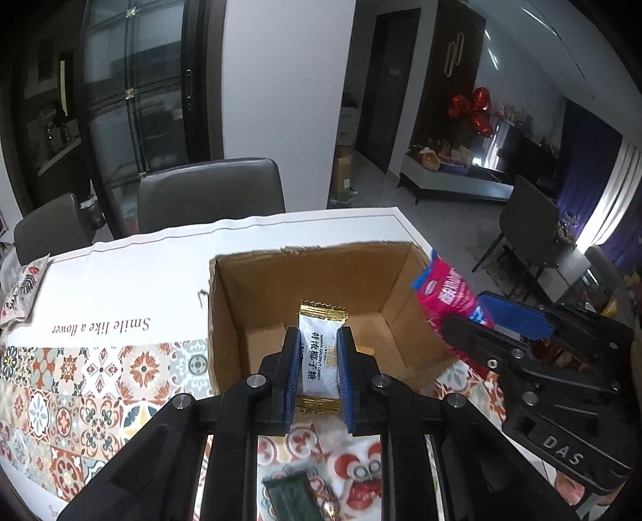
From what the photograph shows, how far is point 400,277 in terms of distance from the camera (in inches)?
12.52

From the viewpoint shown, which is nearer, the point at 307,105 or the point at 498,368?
the point at 498,368

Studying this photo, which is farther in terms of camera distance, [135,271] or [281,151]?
[281,151]

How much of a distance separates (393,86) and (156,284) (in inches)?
116.83

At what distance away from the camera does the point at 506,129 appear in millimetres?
2054

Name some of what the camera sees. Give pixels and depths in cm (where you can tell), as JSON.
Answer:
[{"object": "dark green wrapper", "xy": [289, 497]}, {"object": "open cardboard box", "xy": [257, 309], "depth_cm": 30.2}, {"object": "pink packet", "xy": [445, 289], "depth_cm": 13.1}]

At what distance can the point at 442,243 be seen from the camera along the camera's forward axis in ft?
5.90

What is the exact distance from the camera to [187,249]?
45.0 centimetres

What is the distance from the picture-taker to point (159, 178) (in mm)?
471

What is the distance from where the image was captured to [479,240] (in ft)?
6.31

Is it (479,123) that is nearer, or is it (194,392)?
(194,392)

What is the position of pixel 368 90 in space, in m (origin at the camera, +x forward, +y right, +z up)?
(2.527, 0.661, 2.385)

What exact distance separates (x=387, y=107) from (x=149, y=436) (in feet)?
10.32

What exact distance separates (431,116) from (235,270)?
2.53 meters

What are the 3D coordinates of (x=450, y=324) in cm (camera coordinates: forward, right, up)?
(11.6, 7.0, -2.7)

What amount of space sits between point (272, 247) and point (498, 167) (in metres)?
3.66

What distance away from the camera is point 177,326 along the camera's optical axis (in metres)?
0.33

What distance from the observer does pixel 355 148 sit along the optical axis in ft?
10.58
